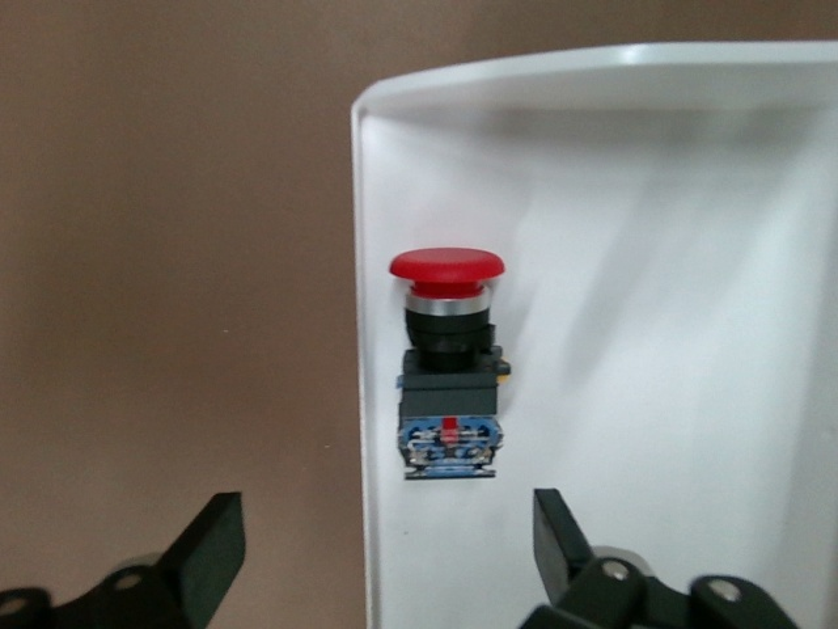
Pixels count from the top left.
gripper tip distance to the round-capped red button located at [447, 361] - 5.8 cm
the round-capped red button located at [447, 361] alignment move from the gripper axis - right 2.1 cm / up 3.8 cm
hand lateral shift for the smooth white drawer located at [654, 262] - right 11.1 cm
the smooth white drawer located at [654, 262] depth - 21.7 cm
